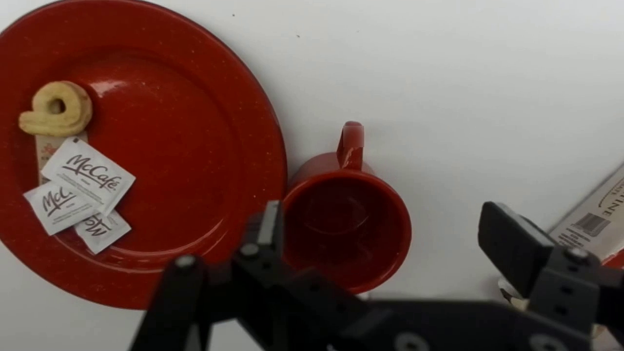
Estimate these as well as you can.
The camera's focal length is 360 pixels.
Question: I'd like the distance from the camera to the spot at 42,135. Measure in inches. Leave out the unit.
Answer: 11.5

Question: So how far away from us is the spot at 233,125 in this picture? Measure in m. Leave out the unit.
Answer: 0.294

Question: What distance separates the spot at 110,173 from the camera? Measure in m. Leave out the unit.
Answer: 0.311

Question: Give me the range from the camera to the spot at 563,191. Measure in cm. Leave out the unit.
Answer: 32.1

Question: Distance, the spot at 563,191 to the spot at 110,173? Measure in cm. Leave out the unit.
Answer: 40.1

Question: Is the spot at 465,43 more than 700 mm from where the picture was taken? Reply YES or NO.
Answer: NO

